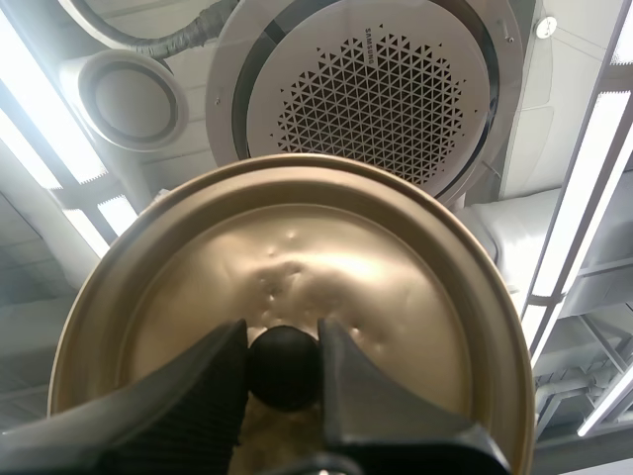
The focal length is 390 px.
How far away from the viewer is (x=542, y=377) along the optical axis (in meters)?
3.105

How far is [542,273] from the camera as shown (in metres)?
1.750

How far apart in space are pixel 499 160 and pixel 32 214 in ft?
7.097

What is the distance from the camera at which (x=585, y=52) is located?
146.5cm

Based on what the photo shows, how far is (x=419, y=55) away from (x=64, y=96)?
39.65 inches

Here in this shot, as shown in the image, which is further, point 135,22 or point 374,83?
point 135,22

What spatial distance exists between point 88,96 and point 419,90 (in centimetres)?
93.0

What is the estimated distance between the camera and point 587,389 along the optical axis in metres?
3.116

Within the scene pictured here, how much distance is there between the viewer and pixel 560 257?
168.1 cm

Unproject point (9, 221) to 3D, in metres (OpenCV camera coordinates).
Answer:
(-1.784, -0.088, 2.163)

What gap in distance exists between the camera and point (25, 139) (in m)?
1.063

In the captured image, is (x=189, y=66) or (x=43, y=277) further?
(x=43, y=277)

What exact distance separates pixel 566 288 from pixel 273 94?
5.255ft

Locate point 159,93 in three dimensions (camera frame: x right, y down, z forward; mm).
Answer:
(-469, -410, 1095)

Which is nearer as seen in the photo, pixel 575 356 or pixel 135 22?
pixel 135 22

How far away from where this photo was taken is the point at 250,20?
928 mm

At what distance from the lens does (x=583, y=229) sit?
1557 millimetres
